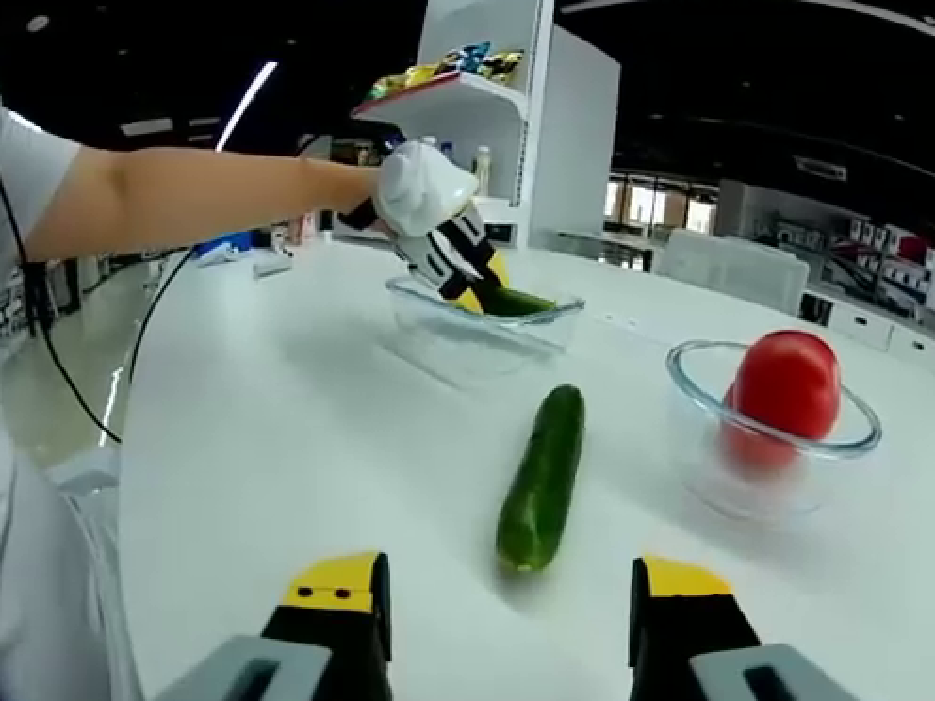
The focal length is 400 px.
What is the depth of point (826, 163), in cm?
360.5
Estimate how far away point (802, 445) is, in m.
0.164
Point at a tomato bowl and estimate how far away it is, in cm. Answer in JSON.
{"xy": [781, 466], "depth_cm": 21.3}
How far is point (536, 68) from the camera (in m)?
1.035
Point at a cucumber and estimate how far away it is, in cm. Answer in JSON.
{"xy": [534, 517], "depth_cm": 16.4}
